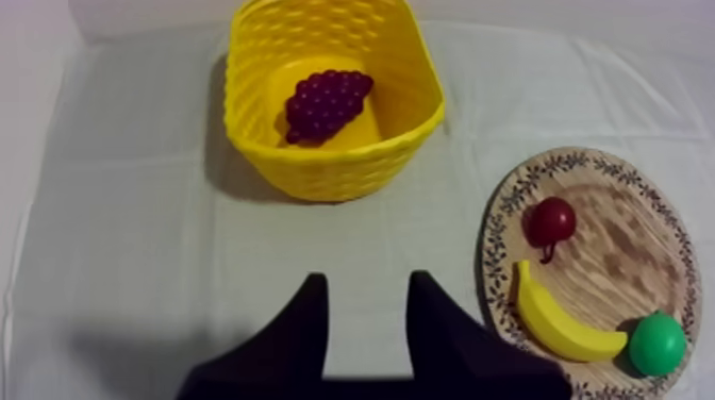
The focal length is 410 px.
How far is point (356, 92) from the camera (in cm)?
43.6
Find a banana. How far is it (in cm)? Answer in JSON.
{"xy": [559, 326], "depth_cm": 33.3}
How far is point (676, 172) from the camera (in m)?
0.477
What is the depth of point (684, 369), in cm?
34.5
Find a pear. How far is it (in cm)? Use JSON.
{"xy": [658, 344], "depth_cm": 31.6}
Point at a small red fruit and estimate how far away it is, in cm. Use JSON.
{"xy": [552, 221], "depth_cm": 38.3}
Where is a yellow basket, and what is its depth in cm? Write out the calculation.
Location: (330, 176)
Edge pixels: (225, 101), (444, 101)
Size in pixels = 444 - 225 = 219 px
Real size: about 19.2 cm
Distance = focal length * real size / size in pixels = 410 * 19.2 / 219 = 35.9 cm
